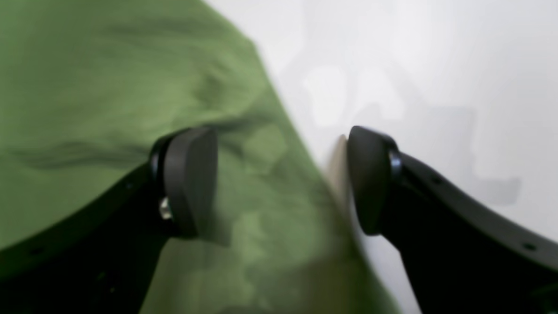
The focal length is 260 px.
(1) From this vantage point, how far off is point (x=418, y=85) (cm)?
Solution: It's 11.4 cm away.
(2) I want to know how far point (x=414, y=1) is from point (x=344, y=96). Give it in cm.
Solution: I get 5.0 cm.
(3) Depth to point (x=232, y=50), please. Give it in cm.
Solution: It's 12.0 cm away.
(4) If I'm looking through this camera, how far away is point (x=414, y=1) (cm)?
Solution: About 11.1 cm.
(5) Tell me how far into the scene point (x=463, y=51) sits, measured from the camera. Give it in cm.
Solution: It's about 10.9 cm away.
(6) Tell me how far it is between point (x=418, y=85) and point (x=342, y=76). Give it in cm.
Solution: Just about 3.3 cm.
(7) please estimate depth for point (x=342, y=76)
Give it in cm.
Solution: Close to 11.8 cm.
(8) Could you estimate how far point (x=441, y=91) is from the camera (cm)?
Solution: 11.3 cm or so.
